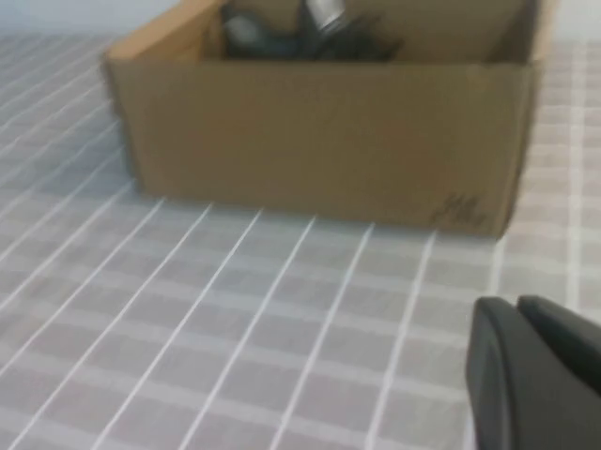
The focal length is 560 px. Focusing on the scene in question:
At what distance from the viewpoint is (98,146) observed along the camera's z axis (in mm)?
610

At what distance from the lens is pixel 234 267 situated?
0.424 meters

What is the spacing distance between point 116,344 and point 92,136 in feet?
1.091

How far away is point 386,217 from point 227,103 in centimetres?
14.7

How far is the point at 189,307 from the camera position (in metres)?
0.396

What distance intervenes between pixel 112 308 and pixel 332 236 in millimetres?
172

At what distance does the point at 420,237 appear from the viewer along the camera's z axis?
16.77 inches

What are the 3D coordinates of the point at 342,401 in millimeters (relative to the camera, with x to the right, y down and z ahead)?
(28, 96, 319)

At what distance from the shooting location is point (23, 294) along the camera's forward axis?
1.405 ft

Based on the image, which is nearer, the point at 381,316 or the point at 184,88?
the point at 381,316

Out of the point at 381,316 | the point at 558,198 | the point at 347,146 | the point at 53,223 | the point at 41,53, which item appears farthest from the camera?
the point at 41,53

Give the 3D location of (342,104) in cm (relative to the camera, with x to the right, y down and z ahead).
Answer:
(3.4, -8.6, 38.3)

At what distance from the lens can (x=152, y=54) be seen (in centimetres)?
49.3

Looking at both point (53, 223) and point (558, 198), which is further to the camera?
point (53, 223)

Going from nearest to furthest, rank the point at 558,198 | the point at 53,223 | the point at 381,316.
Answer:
the point at 381,316, the point at 558,198, the point at 53,223

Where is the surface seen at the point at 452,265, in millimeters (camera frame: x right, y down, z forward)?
(112, 24, 398)

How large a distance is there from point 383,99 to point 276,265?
0.142m

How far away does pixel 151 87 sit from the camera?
437 mm

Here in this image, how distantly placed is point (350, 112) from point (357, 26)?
19.1cm

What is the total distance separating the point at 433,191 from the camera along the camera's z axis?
0.401 meters

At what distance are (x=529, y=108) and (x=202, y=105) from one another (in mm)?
228

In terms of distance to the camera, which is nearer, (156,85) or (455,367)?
(455,367)

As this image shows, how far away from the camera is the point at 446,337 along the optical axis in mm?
347
